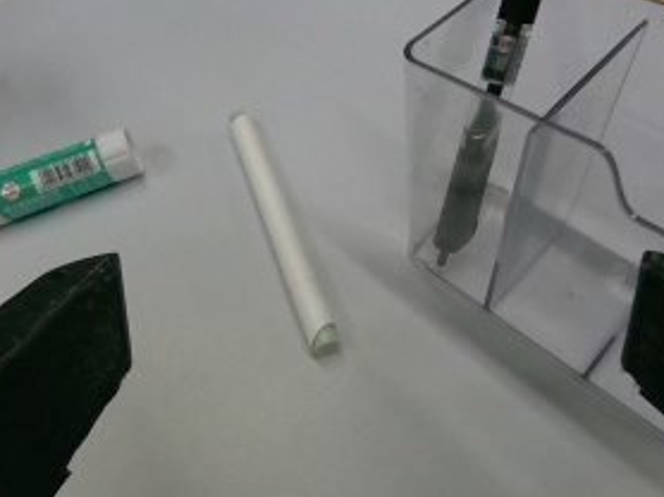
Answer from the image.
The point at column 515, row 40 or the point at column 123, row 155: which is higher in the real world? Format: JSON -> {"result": "point at column 515, row 40"}
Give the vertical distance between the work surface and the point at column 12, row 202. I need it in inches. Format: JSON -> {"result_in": 0.7}
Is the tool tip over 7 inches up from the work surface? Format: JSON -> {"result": false}
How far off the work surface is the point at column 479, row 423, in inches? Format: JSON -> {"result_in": 0.0}
